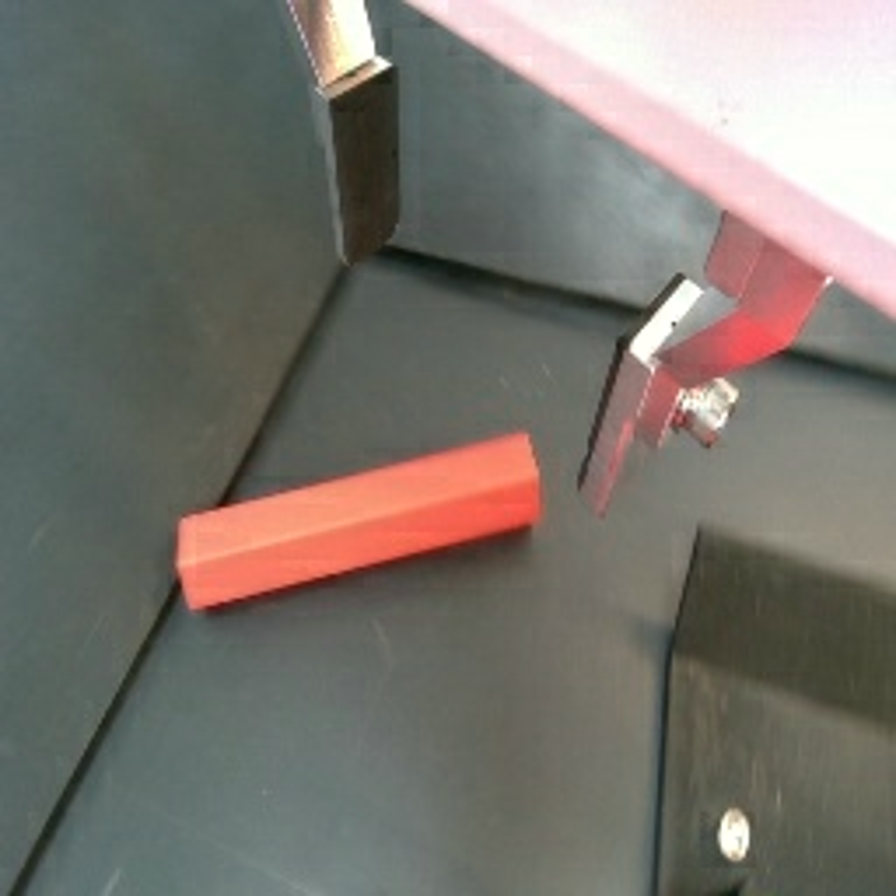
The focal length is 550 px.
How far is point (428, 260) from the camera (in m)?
0.342
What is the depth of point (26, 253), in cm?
21.6
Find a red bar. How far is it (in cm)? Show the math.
Location: (481, 491)
Endpoints: (181, 566), (538, 477)
Size in pixels = √((538 - 181)² + (566 - 477)²) = 368 px
Real size ≈ 14.7 cm
Distance = focal length · real size / size in pixels = 550 · 14.7 / 368 = 22.0 cm
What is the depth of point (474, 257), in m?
0.325
